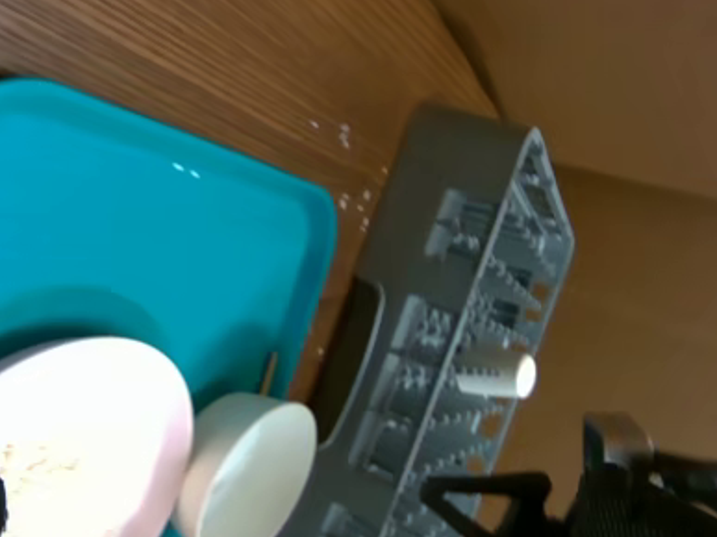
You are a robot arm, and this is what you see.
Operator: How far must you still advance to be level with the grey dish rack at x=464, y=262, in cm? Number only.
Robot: 37
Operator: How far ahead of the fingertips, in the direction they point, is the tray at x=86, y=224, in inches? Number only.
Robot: 7
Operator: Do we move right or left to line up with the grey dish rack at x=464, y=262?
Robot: right
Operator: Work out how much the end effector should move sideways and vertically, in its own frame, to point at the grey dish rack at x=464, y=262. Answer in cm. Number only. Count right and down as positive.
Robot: (14, 14)
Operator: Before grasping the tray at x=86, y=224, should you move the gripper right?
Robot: No.
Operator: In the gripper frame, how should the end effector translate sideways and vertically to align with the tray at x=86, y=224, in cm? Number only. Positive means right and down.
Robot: (-9, 3)
